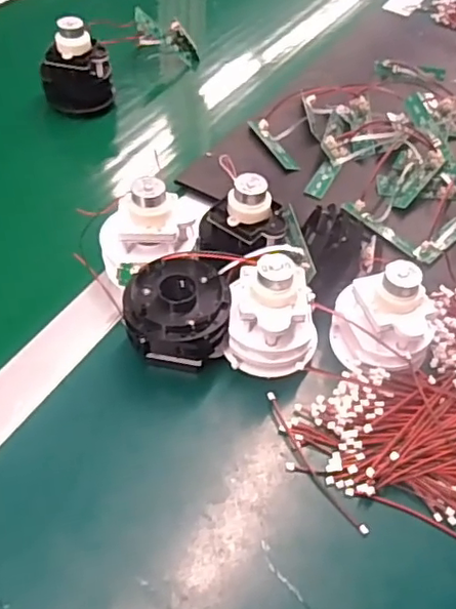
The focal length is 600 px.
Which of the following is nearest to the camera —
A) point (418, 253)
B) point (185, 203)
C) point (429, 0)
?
point (418, 253)

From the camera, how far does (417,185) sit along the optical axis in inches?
21.50

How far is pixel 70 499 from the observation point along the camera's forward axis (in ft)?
1.192

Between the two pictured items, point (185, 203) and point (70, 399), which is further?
point (185, 203)

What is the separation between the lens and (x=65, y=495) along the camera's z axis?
36.4cm

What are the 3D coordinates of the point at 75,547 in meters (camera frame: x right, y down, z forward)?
(-0.087, 0.139, 0.347)

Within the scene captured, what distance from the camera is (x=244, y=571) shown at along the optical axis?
0.341 meters

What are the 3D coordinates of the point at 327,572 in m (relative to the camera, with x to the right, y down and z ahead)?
(0.057, 0.155, 0.340)

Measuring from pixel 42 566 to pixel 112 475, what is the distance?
0.062 metres

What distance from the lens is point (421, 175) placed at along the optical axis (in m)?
0.554

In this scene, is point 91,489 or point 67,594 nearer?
point 67,594

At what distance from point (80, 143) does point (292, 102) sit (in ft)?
0.828

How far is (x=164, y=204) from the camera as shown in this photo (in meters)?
0.431

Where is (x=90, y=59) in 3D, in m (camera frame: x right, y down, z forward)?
(-0.133, -0.239, 0.600)

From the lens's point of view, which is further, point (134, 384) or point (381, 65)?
point (381, 65)

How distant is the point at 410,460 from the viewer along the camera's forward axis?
36.8cm

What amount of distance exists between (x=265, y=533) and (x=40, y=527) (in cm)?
13.1

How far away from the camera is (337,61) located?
0.734 m

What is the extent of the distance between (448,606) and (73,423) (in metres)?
0.252

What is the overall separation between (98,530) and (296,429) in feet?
0.448

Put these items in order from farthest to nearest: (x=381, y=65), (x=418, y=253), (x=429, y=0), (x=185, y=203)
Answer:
(x=429, y=0), (x=381, y=65), (x=185, y=203), (x=418, y=253)

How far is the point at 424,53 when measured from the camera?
737mm

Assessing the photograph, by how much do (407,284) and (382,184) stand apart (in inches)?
8.57
